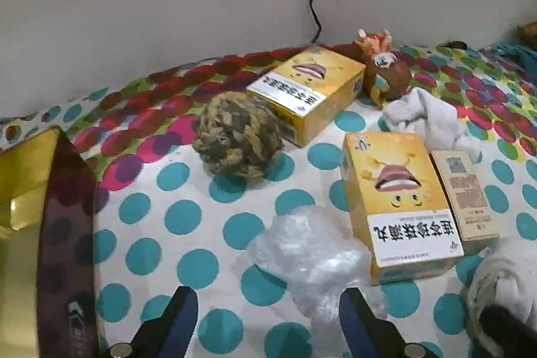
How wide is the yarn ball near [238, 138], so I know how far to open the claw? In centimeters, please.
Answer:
About 5.1 cm across.
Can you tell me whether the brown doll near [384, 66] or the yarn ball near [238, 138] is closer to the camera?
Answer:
The yarn ball is closer to the camera.
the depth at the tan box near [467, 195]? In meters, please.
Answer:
It's roughly 0.143 m from the lens.
